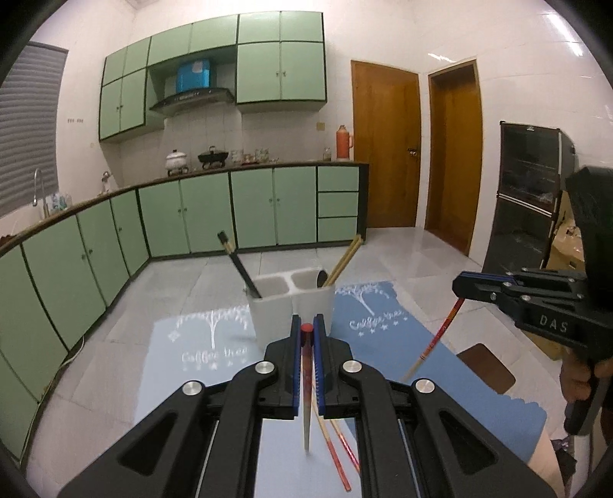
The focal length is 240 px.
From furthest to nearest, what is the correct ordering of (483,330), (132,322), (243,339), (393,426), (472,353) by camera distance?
(132,322)
(483,330)
(472,353)
(243,339)
(393,426)

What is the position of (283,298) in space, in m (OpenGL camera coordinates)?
(-0.036, -0.059, -0.364)

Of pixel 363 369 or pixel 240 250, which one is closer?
pixel 363 369

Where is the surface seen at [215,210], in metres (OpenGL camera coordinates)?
(-0.787, 0.440, -1.912)

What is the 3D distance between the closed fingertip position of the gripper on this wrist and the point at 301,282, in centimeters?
29.4

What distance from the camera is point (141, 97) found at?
1.389m

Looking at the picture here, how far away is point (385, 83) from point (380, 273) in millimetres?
2181

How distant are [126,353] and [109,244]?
0.882 meters

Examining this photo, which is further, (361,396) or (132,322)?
(132,322)

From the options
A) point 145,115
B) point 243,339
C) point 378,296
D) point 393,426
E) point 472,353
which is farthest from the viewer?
point 145,115

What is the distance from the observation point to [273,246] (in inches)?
83.79

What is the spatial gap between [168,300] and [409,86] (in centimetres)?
328.5

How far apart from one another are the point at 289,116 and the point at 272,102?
42.5 cm

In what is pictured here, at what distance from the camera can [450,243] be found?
7.415 ft

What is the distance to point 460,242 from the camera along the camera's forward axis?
2202 millimetres

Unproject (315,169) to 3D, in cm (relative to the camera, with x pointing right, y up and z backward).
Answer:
(8.2, 76.6, -187.5)

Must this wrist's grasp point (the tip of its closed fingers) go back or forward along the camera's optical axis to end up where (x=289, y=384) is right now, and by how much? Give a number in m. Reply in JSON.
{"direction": "back", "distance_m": 0.055}

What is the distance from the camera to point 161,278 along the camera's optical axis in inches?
66.53

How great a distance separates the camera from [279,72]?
1537mm

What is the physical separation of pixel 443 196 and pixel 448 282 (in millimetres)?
1424

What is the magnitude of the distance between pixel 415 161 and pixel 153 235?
3030 millimetres

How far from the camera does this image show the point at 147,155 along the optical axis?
2.004 m

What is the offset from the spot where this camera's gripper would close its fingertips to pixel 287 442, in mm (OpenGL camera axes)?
(-24, -210, -116)

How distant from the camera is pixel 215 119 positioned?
1.997 meters

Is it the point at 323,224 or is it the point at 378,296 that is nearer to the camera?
the point at 378,296

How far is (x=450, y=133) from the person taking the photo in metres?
2.055

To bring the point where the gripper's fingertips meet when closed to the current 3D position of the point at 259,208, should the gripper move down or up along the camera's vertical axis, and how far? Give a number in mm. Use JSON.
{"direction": "up", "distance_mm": 478}
